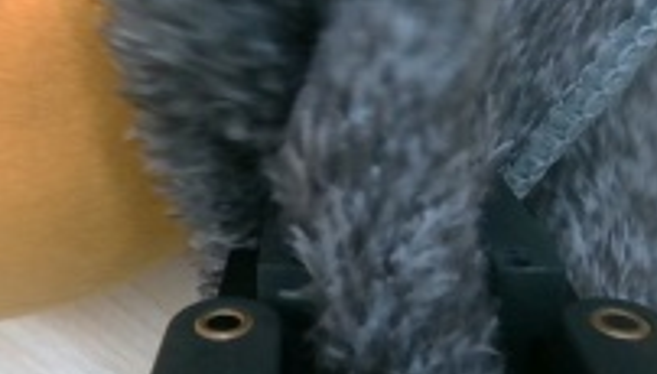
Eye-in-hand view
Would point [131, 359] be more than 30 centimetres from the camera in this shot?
No.
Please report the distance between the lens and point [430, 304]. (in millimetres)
Maybe 70 millimetres.
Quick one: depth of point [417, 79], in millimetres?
68 millimetres from the camera.
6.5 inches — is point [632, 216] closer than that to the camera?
Yes.
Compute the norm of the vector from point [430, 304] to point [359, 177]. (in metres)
Around 0.014 metres, point to point.
